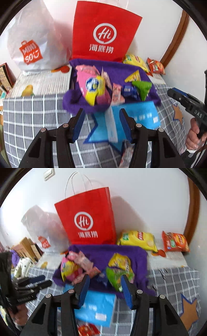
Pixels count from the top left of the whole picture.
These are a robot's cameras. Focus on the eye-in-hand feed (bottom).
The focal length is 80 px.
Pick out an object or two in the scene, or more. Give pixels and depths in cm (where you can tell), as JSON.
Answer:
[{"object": "red paper bag", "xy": [87, 216], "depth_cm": 27.1}, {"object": "orange snack bag", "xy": [174, 243]}, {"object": "purple cloth-lined basket", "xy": [107, 252], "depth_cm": 35.6}, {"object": "green packet", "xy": [116, 276], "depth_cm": 20.5}]

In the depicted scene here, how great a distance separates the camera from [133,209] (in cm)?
32.1

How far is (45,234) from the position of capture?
305mm

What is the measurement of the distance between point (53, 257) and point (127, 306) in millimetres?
459

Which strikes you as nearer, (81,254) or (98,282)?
(98,282)

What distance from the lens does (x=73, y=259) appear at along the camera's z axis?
0.972 ft

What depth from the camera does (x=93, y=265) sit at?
0.325 metres

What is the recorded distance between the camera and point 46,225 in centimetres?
29.2

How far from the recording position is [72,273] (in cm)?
25.7

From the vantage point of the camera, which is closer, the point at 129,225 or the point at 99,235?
the point at 99,235

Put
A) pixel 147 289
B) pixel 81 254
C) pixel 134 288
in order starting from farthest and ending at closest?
pixel 81 254 → pixel 147 289 → pixel 134 288

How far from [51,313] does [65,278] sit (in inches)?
9.03

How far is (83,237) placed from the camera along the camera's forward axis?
1.152 feet

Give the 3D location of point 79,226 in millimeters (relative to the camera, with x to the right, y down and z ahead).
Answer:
(-107, -125, 311)

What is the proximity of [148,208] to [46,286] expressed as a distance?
0.494m

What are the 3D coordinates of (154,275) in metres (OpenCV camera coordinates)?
(0.176, 0.069, 0.242)

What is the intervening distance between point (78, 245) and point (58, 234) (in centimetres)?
13.1

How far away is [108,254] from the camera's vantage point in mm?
351
